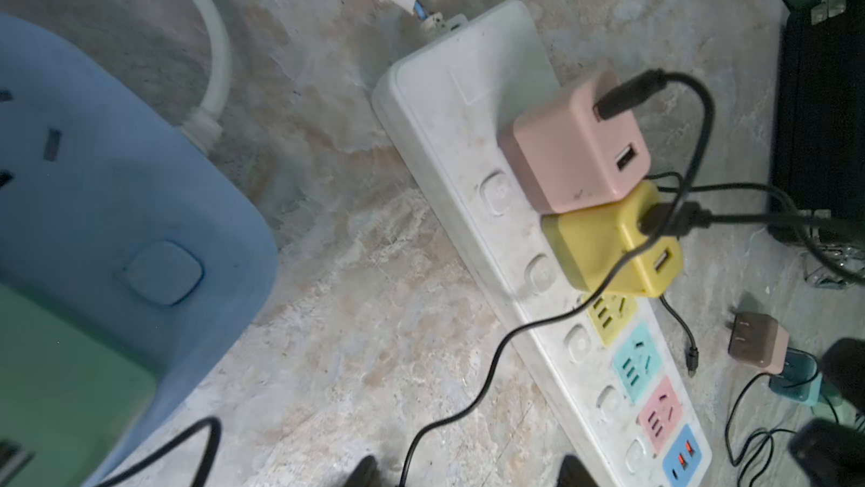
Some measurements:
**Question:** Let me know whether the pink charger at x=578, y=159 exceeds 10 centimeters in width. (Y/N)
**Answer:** N

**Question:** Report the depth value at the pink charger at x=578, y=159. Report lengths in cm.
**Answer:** ~13.0 centimeters

